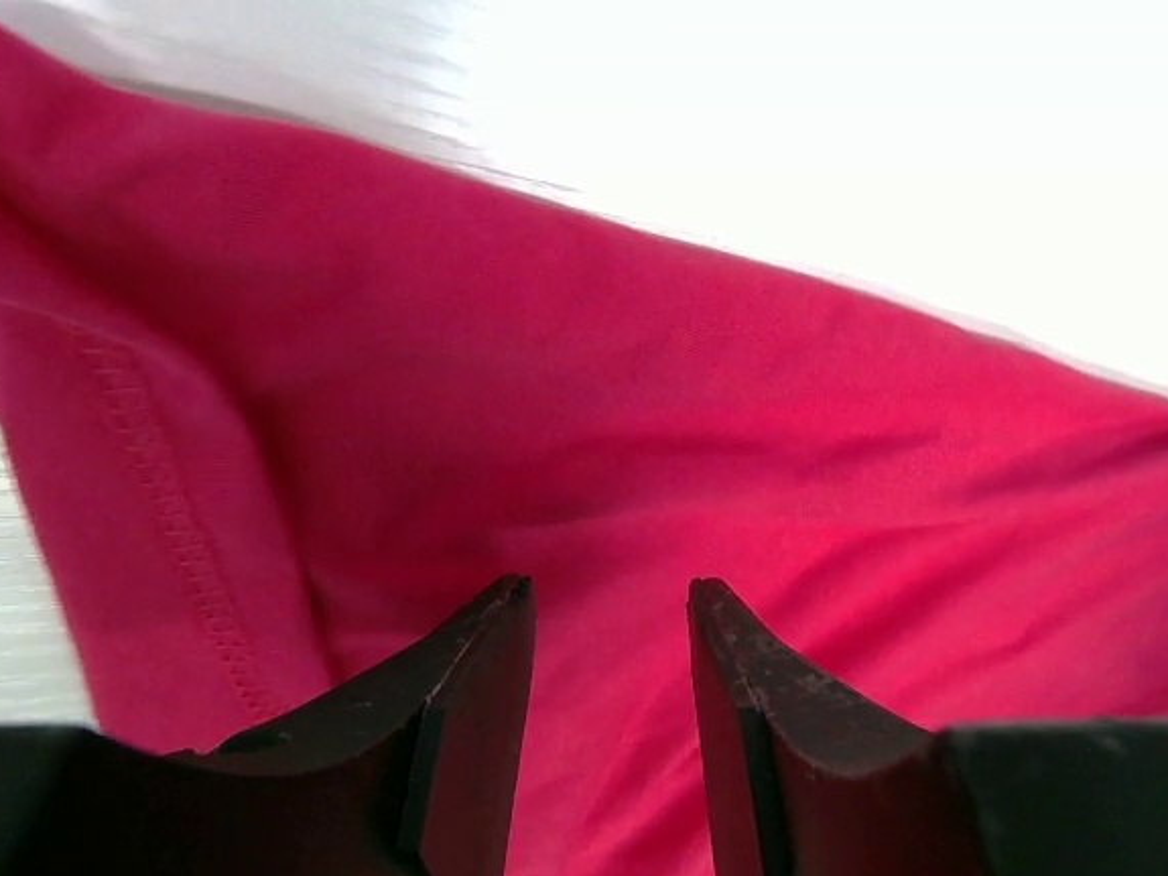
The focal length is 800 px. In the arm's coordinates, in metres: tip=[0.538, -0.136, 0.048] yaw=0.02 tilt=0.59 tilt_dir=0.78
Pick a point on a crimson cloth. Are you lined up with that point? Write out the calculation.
Crimson cloth: pixel (317, 381)
Where the gripper would land: (565, 529)
Gap right in the image ≈ -0.042 m
Gap up in the image ≈ 0.040 m
Image right, in the arm's axes = (cos(yaw), sin(yaw)) = (cos(0.02), sin(0.02)) = (1.000, 0.020)
Image up, in the arm's axes = (-sin(yaw), cos(yaw)) = (-0.020, 1.000)
Move = gap right × image right + gap up × image up = -0.042 × (1.000, 0.020) + 0.040 × (-0.020, 1.000) = (-0.043, 0.039) m
Target = tip + move = (0.538, -0.136) + (-0.043, 0.039) = (0.495, -0.097) m
Length of the move = √((-0.043)² + 0.039²) = 0.058 m
Lined up (within 0.02 m)? 0.058 ≥ 0.02, so no
